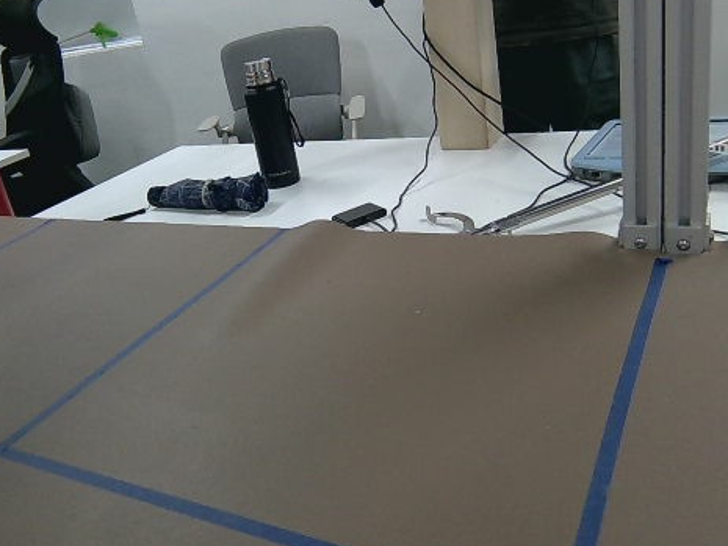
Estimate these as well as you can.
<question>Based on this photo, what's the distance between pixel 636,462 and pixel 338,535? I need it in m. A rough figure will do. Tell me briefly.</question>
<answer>Straight-line distance, pixel 636,462 to pixel 338,535: 0.17 meters.</answer>
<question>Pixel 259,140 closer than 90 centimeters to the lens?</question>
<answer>No</answer>
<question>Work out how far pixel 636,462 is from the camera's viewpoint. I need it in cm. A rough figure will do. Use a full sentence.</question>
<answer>Measured from the camera, pixel 636,462 is 41 centimeters away.</answer>
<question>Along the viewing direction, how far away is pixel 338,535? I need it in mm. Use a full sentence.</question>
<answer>Pixel 338,535 has a depth from the camera of 395 millimeters.</answer>
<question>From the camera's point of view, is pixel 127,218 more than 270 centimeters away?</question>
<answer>No</answer>
